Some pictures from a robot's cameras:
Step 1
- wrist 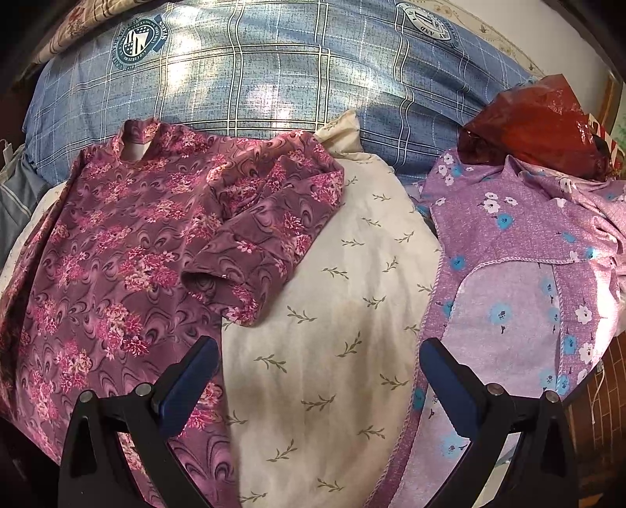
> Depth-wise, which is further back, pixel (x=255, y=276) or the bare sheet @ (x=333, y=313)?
Comparing how far pixel (x=255, y=276) and the bare sheet @ (x=333, y=313) are from the camera, the farther is the bare sheet @ (x=333, y=313).
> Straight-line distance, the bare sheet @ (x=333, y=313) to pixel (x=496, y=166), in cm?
As the crow flies, the bare sheet @ (x=333, y=313) to pixel (x=496, y=166) is 40.4 centimeters.
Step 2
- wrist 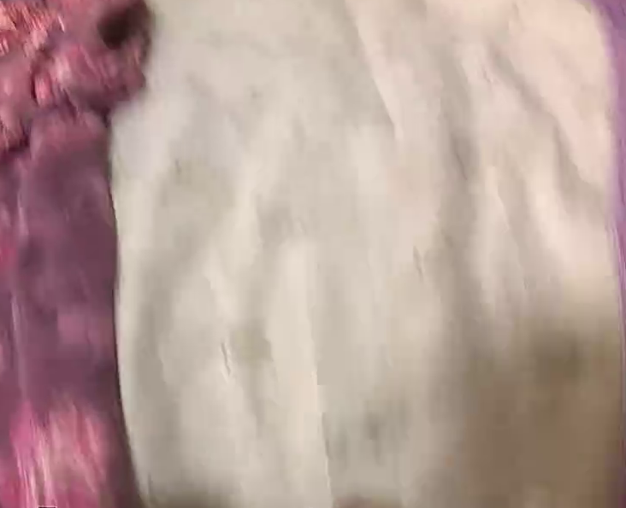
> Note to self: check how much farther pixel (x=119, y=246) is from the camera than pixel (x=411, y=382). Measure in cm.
Behind pixel (x=411, y=382), at a greater camera distance, sits pixel (x=119, y=246), by 4.7 centimeters.
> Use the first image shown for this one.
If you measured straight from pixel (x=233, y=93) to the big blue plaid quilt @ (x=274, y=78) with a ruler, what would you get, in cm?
A string stretched from pixel (x=233, y=93) to the big blue plaid quilt @ (x=274, y=78) would measure 7.5 centimeters.
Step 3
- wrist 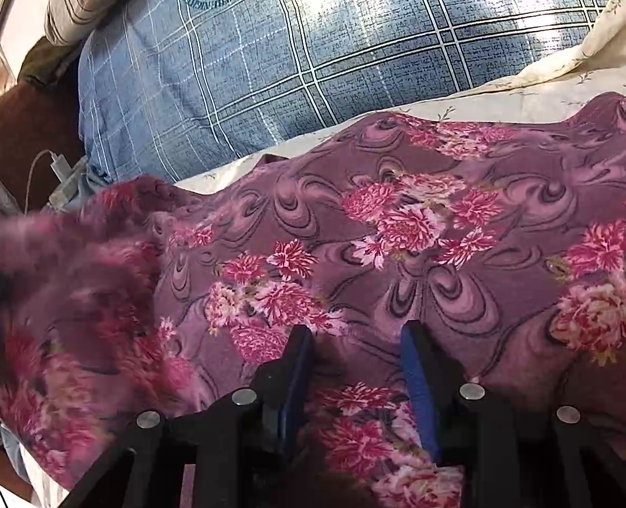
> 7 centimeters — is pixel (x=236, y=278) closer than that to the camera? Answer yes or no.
No
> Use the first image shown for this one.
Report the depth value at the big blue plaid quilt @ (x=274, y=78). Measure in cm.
The camera is separated from the big blue plaid quilt @ (x=274, y=78) by 30.5 centimeters.
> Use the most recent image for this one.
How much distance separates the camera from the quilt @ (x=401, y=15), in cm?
The depth of the quilt @ (x=401, y=15) is 25.0 centimeters.
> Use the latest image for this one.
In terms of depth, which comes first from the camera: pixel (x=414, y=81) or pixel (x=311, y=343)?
For pixel (x=414, y=81) versus pixel (x=311, y=343), closer to the camera is pixel (x=311, y=343).
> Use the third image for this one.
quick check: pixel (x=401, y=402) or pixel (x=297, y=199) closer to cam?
Between pixel (x=297, y=199) and pixel (x=401, y=402), the nearer to the camera turns out to be pixel (x=401, y=402).
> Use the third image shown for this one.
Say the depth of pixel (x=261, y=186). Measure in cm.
The z-distance from the camera to pixel (x=261, y=186) is 18.5 centimeters.
